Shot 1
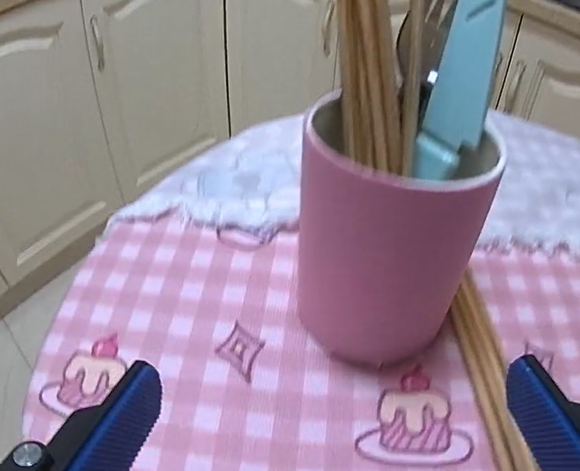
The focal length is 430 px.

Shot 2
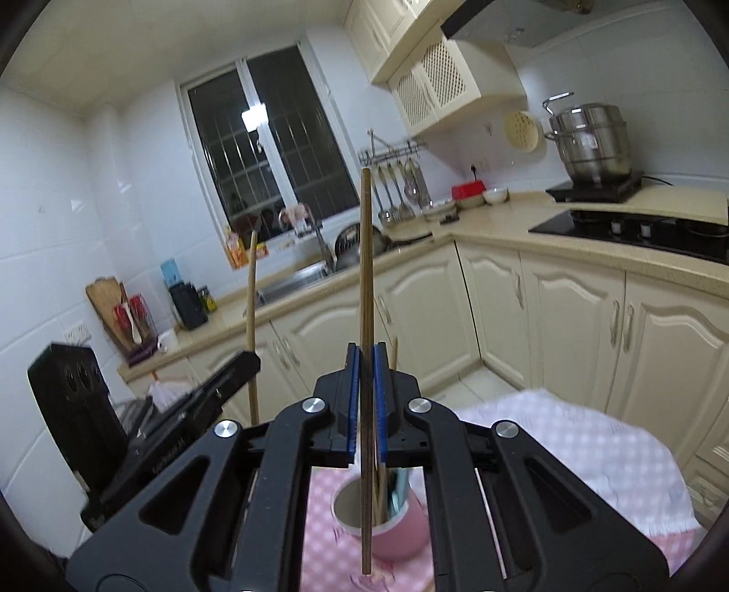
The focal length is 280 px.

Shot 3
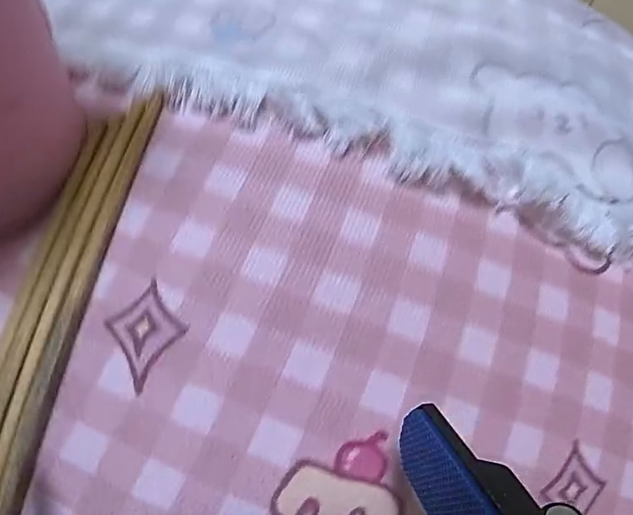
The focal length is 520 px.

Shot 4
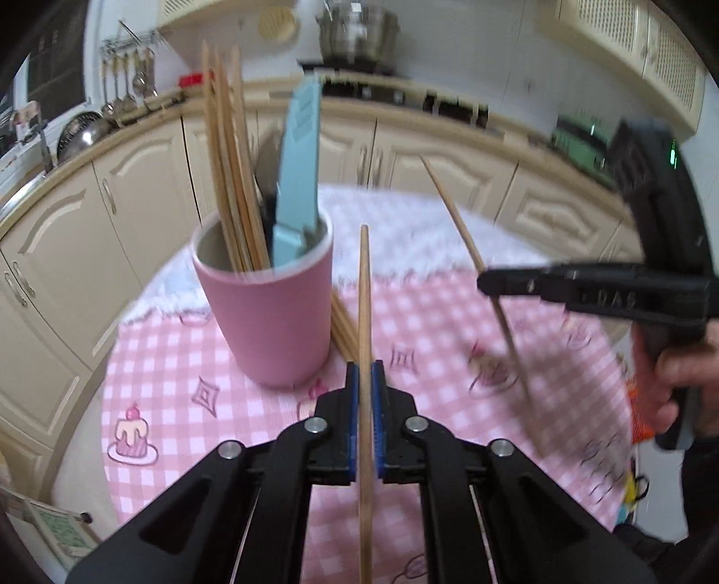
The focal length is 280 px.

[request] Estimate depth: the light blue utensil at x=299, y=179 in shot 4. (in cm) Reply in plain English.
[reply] Maybe 15.2 centimeters.
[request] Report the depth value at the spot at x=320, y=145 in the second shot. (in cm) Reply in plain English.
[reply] 161.2 centimeters.
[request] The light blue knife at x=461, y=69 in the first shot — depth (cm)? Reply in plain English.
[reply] I'd estimate 16.6 centimeters.
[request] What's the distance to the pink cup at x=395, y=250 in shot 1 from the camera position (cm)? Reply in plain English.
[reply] The depth is 15.1 centimeters.
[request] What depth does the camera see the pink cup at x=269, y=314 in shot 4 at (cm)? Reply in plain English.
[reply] Roughly 13.4 centimeters.
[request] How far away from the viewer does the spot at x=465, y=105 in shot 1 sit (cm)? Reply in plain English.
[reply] Estimated at 16.7 centimeters.
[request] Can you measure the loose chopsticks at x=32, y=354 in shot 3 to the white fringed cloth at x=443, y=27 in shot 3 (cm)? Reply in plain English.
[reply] About 21.9 centimeters apart.
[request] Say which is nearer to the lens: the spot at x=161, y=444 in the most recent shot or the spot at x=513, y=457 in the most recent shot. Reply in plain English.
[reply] The spot at x=513, y=457 in the most recent shot is nearer the lens.
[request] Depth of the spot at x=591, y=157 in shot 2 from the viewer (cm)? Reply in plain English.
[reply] It's roughly 57.9 centimeters from the lens.
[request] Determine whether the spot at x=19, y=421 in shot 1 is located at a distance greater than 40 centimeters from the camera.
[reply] Yes
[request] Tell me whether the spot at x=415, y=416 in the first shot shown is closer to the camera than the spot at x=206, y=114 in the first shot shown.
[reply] Yes
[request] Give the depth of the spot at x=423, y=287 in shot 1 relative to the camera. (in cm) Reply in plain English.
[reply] Roughly 16.6 centimeters from the viewpoint.
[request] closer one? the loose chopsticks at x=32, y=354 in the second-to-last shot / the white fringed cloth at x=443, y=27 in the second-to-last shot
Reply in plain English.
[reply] That would be the loose chopsticks.
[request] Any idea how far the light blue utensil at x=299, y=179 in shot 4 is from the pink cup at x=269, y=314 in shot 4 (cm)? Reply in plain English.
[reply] Around 8.2 centimeters, point to point.
